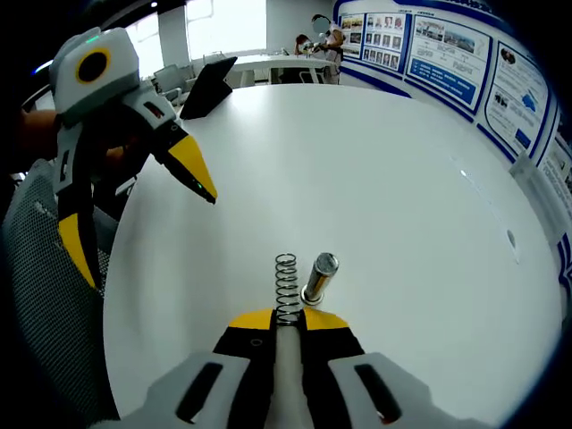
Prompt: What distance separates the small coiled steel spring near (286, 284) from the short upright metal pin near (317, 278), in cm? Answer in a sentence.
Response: Taking depth into account, the small coiled steel spring near (286, 284) and the short upright metal pin near (317, 278) are 5.2 centimetres apart.

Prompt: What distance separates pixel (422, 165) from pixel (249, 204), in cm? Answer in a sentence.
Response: Taking depth into account, pixel (422, 165) and pixel (249, 204) are 26.9 centimetres apart.

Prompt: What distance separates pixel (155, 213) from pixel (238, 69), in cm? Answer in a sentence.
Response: Taking depth into account, pixel (155, 213) and pixel (238, 69) are 189.3 centimetres apart.

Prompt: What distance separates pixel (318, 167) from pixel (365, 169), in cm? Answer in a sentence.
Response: Taking depth into account, pixel (318, 167) and pixel (365, 169) are 6.1 centimetres apart.

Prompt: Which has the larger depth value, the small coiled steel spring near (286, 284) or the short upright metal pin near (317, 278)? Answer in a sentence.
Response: Looking at the small coiled steel spring near (286, 284) and the short upright metal pin near (317, 278), the one further back is the small coiled steel spring.

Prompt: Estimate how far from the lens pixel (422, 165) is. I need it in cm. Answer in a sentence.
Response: The camera sees pixel (422, 165) at a depth of 23.9 centimetres.

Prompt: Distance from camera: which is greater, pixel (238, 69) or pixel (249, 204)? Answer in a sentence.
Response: From the camera's viewpoint, the farther of pixel (238, 69) and pixel (249, 204) is pixel (238, 69).

